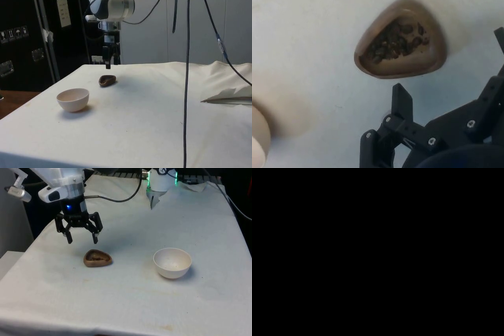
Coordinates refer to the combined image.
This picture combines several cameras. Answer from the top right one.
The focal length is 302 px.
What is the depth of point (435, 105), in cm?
36.8
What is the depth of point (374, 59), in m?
0.321
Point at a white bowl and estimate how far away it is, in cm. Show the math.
Position in the image: (257, 138)
Edges: (261, 113), (261, 167)
Apparent span = 167 - 113 = 54 px
Actual span ≈ 7.0 cm
Distance from the camera = focal length * actual span / apparent span = 302 * 7.0 / 54 = 39.1 cm
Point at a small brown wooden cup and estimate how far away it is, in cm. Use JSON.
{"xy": [399, 41], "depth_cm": 30.7}
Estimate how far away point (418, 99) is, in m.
0.364
